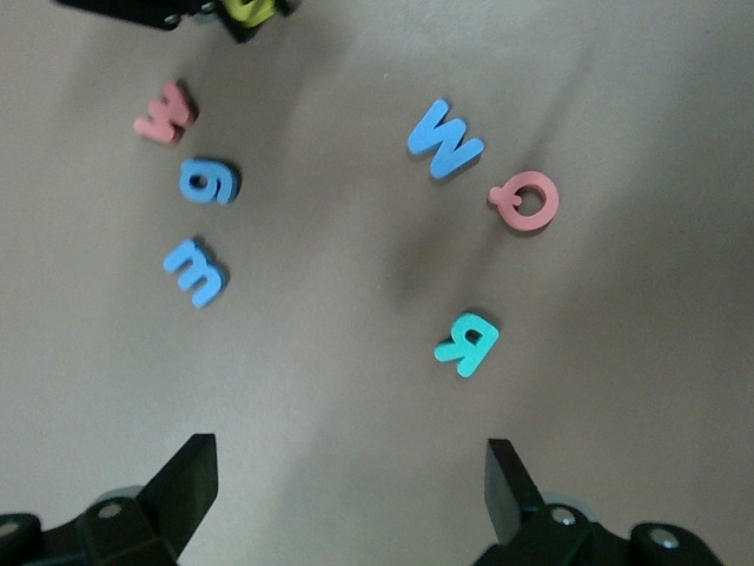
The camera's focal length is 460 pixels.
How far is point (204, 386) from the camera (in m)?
0.286
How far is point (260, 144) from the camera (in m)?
0.273
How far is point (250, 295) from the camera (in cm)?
28.0
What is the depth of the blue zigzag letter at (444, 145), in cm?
26.5
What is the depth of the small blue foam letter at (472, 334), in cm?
26.4
